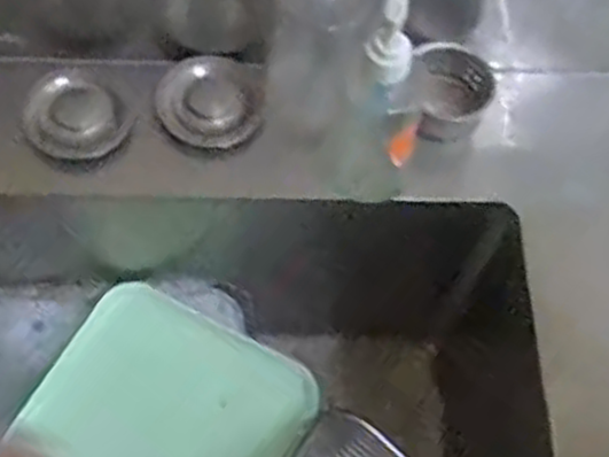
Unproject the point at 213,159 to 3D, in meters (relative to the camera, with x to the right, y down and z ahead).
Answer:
(-0.073, -0.056, 0.725)

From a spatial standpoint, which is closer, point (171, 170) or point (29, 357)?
point (171, 170)

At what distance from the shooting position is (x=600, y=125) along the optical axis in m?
0.744

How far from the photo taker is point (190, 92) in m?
0.726

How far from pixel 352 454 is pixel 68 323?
0.953 ft

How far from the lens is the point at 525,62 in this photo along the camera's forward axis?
775 millimetres

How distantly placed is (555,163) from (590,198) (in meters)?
0.039

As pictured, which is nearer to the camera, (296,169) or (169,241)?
(296,169)

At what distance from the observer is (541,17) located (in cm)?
73.9

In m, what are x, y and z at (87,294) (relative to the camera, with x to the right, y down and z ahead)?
(-0.203, 0.062, 0.838)

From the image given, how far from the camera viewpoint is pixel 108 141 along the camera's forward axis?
0.703 meters

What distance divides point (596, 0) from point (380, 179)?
0.749ft

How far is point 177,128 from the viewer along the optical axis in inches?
28.13

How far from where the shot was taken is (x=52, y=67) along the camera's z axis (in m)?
0.729

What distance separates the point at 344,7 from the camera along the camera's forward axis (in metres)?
0.624

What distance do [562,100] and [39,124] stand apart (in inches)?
17.08

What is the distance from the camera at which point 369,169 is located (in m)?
0.685

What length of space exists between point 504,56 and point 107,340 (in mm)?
429

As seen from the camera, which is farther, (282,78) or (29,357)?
(29,357)

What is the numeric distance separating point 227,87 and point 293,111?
0.062 metres

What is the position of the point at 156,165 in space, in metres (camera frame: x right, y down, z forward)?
(-0.120, -0.050, 0.724)
